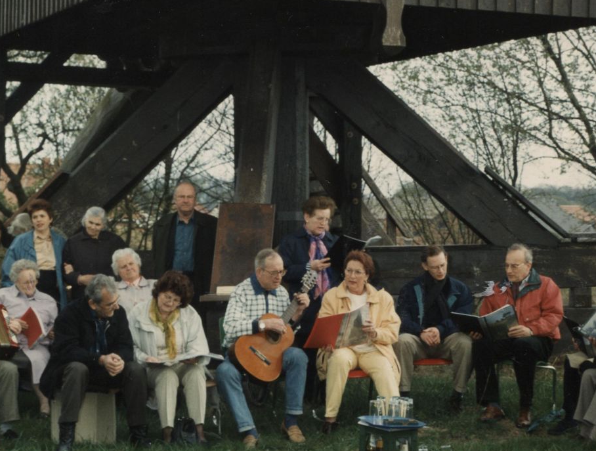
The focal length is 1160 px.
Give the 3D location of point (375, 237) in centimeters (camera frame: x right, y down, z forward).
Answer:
(62, 10, 922)

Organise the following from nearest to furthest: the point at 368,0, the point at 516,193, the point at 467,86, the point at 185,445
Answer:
the point at 185,445, the point at 368,0, the point at 516,193, the point at 467,86

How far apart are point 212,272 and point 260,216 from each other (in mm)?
662

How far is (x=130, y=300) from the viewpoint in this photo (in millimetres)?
9320

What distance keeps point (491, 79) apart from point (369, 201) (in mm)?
3268

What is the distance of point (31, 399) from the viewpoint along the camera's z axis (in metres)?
9.92

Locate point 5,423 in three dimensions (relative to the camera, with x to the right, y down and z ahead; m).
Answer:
(-2.16, 1.46, 8.59)

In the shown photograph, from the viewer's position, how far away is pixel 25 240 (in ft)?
32.6

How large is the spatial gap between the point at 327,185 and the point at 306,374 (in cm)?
468

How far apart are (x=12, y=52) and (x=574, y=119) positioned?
9.00m

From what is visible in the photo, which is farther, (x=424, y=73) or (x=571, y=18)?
(x=424, y=73)

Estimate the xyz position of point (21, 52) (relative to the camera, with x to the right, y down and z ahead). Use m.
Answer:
(-4.43, -2.78, 18.61)

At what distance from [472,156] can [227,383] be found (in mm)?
10086

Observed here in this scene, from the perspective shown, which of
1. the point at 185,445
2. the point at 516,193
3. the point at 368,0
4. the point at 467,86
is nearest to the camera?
the point at 185,445

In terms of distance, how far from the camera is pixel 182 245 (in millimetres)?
10331

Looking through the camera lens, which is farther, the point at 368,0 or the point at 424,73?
the point at 424,73

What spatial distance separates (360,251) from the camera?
368 inches

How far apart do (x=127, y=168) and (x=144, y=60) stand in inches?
120

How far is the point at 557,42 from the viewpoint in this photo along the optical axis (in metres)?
16.8

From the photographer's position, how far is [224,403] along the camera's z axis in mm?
9787

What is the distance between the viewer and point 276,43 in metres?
11.2

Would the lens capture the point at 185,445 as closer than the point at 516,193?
Yes

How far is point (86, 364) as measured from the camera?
8.29m
